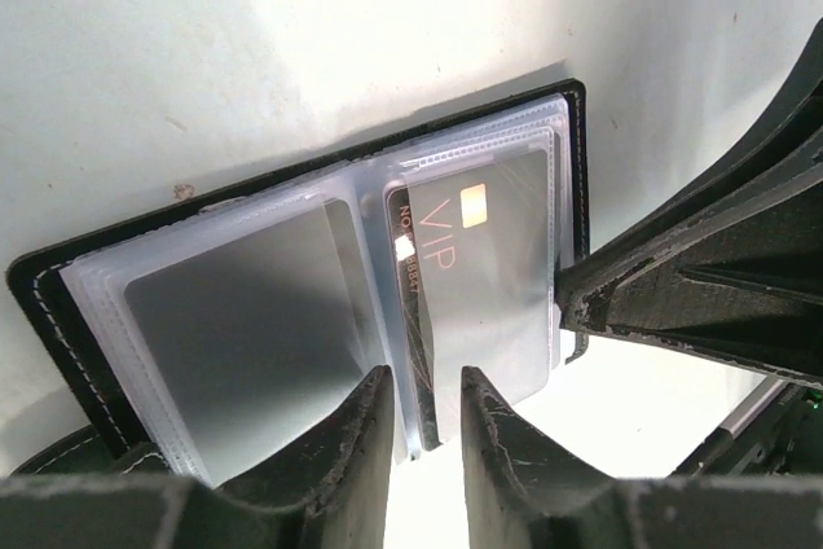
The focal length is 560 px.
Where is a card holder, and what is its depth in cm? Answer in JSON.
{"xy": [216, 311], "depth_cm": 12.8}
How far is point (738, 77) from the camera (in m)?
0.23
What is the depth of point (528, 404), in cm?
21.8
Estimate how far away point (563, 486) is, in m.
0.07
